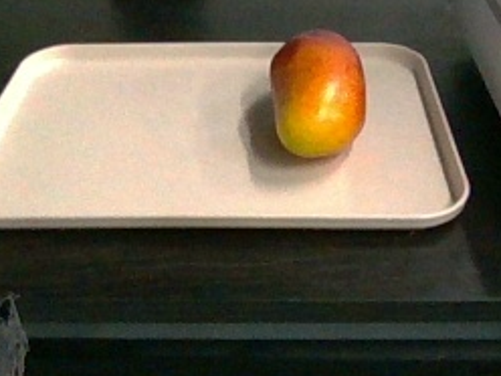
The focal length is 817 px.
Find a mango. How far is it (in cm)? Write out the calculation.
Pixel: (318, 92)
Opposite edges: (271, 95), (366, 95)
Apparent span = 366 − 271 = 95 px
Physical span ≈ 5.8 cm
Depth = focal length × physical span ÷ apparent span = 817 × 5.8 ÷ 95 = 49.9 cm
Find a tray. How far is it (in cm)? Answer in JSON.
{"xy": [113, 150], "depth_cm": 52.1}
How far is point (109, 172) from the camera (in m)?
0.500
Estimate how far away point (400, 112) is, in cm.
55.4
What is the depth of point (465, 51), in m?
0.635
